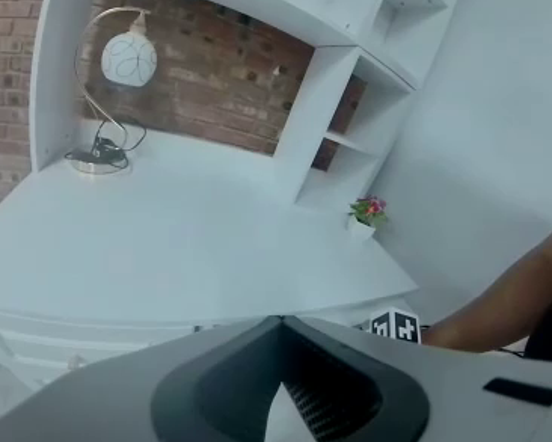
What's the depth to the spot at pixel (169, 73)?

about 619mm

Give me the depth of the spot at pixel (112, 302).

about 273mm

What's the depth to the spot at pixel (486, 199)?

about 571mm

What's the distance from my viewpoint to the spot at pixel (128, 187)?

about 498mm

